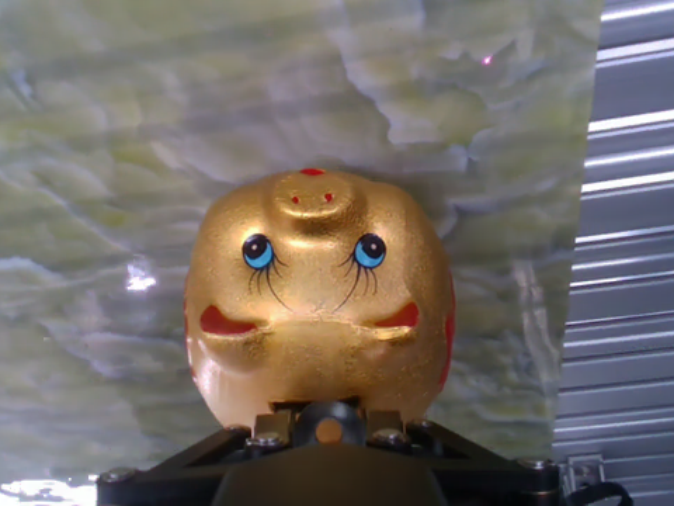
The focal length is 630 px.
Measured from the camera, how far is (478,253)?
1.201 feet

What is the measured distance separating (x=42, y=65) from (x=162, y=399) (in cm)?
27.9

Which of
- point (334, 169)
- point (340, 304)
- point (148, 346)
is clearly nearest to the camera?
point (340, 304)

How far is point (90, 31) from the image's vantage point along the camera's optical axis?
0.885ft

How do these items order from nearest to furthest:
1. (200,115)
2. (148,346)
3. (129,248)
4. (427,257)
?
1. (427,257)
2. (200,115)
3. (129,248)
4. (148,346)

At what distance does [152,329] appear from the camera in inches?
16.52

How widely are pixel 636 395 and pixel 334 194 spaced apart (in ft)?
1.132

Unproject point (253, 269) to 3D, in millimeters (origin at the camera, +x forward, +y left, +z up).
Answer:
(255, 34, -7)

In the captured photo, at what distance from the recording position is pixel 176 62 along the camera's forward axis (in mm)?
280

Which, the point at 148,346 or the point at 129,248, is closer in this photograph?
the point at 129,248

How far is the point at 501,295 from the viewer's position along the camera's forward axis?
39.4cm

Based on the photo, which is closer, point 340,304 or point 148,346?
point 340,304

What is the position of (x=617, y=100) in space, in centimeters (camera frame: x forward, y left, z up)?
(29.4, -13.0, 7.1)

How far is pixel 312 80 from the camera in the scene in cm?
28.6

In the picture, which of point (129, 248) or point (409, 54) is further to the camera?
point (129, 248)

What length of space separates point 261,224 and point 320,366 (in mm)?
62

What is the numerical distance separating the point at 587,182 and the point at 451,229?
7.4 cm

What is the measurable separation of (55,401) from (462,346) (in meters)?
0.308

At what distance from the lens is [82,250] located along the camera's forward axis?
0.365 metres

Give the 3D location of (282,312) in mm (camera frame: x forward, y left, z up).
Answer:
(247, 21, -23)

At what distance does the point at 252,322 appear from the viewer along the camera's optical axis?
9.75 inches

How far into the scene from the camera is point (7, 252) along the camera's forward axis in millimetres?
367

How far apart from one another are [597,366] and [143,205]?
0.325 meters
